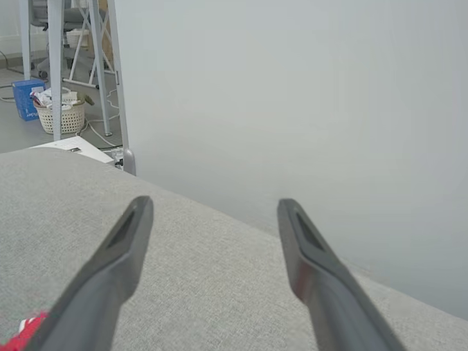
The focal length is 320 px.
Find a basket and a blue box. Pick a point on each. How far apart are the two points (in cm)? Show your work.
Basket: pixel (72, 125), depth ~ 158.6 cm
Blue box: pixel (23, 86), depth ~ 175.0 cm
Offset in the image plane ~ 42.3 cm
Depth offset = 175.0 - 158.6 = 16.4 cm
Distance = sqrt(offset in the image plane**2 + depth offset**2) = sqrt(42.3**2 + 16.4**2) = 45.4 cm
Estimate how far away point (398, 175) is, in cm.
46.2
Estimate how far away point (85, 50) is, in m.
2.646
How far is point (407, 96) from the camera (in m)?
0.417
